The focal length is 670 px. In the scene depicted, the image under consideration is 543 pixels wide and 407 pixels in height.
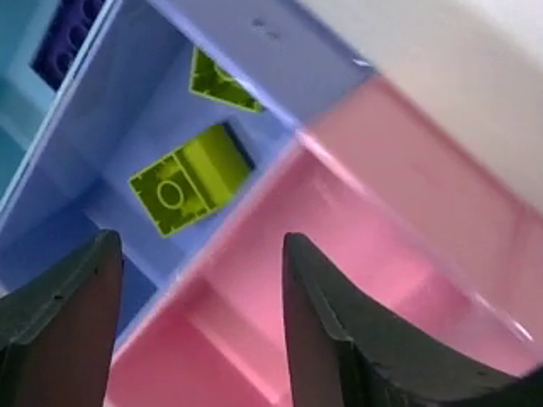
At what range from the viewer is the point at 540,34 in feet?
0.744

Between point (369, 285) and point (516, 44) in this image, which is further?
point (369, 285)

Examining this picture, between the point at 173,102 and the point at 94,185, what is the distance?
69 mm

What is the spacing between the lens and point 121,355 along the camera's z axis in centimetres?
27.5

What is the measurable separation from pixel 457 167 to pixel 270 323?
0.124 meters

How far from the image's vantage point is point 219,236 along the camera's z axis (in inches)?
9.07

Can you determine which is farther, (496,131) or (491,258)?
(496,131)

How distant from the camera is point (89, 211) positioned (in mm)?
342

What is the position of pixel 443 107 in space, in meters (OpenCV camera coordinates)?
(0.064, -0.036, 0.251)

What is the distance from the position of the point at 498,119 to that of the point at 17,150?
23.9cm

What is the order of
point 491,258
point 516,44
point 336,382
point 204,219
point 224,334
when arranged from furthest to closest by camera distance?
point 224,334 > point 204,219 > point 516,44 > point 491,258 > point 336,382

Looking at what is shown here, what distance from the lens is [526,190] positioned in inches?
9.83

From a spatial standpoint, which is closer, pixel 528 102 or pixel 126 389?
pixel 528 102

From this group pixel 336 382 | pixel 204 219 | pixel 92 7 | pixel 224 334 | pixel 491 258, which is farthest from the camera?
pixel 224 334

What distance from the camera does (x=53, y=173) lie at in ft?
0.919

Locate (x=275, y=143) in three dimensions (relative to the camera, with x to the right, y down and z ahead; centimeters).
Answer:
(0.1, -2.6, 28.2)

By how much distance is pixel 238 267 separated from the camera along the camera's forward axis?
1.047ft

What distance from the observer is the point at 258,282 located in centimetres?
31.7

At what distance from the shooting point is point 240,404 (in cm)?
32.7

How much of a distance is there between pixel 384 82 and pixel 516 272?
0.087 m

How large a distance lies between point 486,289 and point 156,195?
0.153m

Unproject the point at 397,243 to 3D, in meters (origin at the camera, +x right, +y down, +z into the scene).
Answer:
(0.051, 0.016, 0.279)

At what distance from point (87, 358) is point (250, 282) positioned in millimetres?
206
